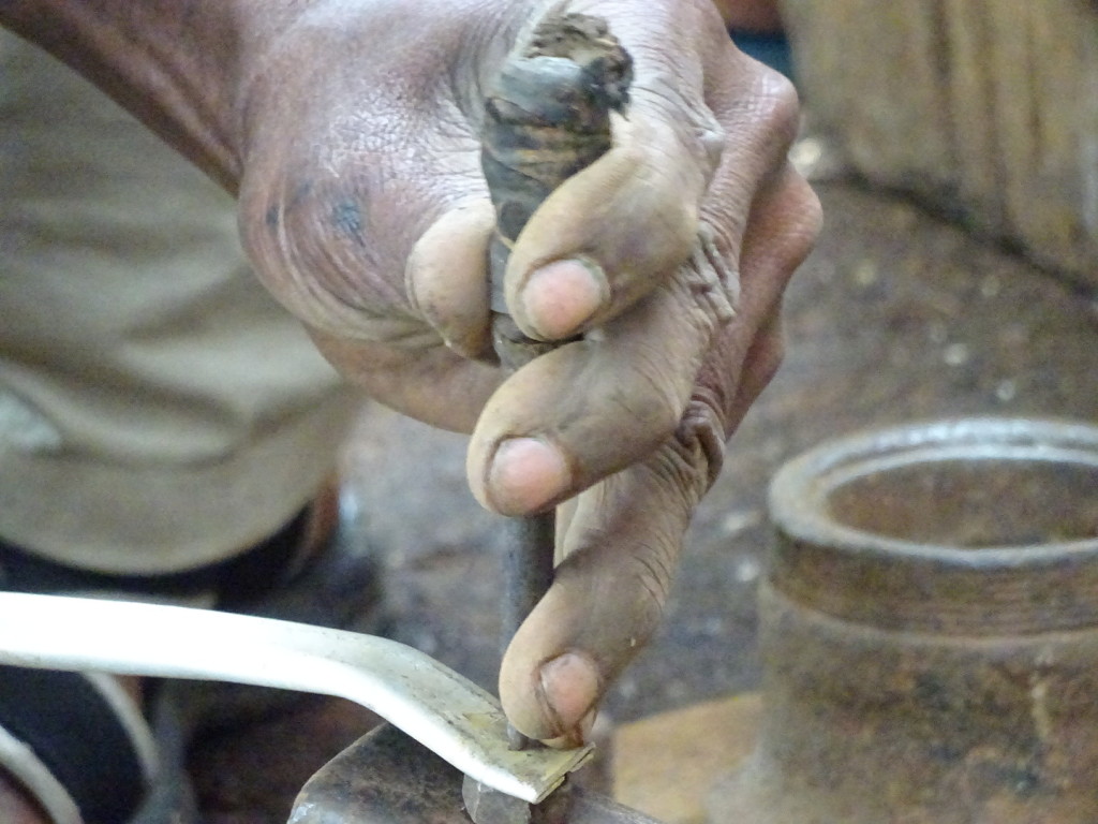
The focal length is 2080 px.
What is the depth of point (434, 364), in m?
0.47
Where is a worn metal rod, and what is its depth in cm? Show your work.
Position in the image: (519, 179)
Edge pixels: (514, 745), (558, 14)
Size in pixels = sqrt((558 - 514)**2 + (745 - 14)**2) = 732 px
Actual size ~ 12.0 cm
Depth = focal length * actual size / size in pixels = 2080 * 12.0 / 732 = 34.1 cm
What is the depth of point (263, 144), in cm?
45.6
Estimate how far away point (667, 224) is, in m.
0.35
